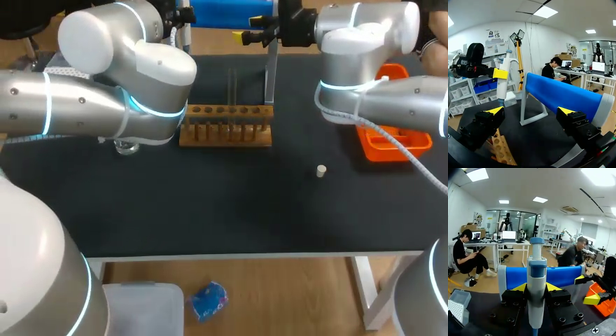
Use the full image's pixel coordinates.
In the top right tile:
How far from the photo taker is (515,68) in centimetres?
235.0

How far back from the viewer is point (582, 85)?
54.45 inches

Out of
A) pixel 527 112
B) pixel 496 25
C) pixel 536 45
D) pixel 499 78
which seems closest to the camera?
pixel 499 78

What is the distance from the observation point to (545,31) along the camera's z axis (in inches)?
102.56

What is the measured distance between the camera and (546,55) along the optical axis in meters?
2.889

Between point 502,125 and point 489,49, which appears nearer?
point 502,125

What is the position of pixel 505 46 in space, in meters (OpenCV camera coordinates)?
(-0.652, -0.947, 1.594)

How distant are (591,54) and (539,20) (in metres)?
4.222

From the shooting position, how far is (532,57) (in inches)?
101.71

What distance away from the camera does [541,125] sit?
0.336 metres

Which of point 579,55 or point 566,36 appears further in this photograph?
point 579,55

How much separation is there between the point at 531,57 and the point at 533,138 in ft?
8.542

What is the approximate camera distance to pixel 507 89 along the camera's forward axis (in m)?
2.328

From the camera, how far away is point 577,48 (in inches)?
160.33

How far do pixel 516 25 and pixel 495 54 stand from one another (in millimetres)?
1491

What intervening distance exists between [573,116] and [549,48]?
10.928 ft

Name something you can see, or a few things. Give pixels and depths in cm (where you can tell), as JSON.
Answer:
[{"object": "pipette", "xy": [502, 82], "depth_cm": 19.6}, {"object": "blue stand", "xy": [564, 95], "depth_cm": 12.6}, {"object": "wooden rack", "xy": [502, 148]}]

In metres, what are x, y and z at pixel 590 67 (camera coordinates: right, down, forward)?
(4.193, -1.118, 3.954)
